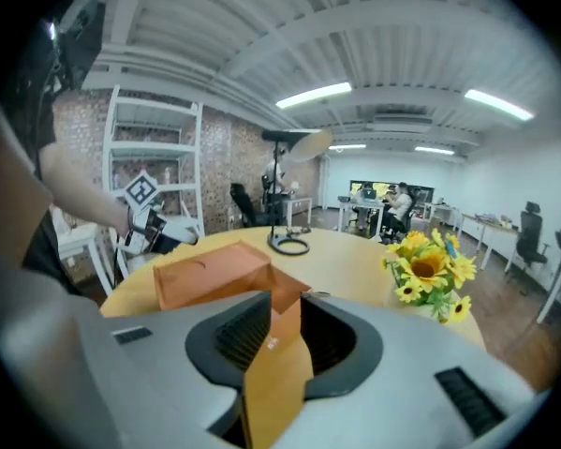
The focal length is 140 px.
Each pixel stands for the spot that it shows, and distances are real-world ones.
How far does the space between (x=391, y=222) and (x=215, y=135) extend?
11.731 ft

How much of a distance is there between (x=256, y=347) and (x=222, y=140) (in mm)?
3077

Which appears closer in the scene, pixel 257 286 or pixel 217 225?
pixel 257 286

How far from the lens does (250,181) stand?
3.100 m

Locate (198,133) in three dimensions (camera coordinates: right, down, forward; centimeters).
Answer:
(-100.2, -108.9, 139.3)

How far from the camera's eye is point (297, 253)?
0.495m

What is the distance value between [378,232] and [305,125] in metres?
3.466

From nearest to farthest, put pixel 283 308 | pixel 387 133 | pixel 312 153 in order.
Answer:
1. pixel 283 308
2. pixel 312 153
3. pixel 387 133

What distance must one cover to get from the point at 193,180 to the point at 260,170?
1644 mm

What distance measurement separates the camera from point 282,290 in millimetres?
286

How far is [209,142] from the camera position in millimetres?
2204

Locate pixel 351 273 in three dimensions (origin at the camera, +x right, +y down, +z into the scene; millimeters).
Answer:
(213, 148, 384)

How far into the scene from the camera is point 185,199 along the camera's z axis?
208.6 centimetres

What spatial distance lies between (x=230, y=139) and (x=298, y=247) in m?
2.881

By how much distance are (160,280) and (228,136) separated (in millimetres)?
3030

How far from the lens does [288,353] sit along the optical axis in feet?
0.597

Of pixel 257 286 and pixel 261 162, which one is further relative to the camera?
pixel 261 162

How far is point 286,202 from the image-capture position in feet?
9.064

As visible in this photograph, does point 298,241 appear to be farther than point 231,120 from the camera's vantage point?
No

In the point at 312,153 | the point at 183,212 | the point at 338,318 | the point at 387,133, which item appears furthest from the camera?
the point at 387,133

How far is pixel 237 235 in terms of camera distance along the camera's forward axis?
684 mm

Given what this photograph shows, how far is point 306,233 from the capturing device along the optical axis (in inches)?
27.81

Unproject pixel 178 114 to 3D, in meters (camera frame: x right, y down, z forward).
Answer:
(-1.202, -1.266, 1.185)
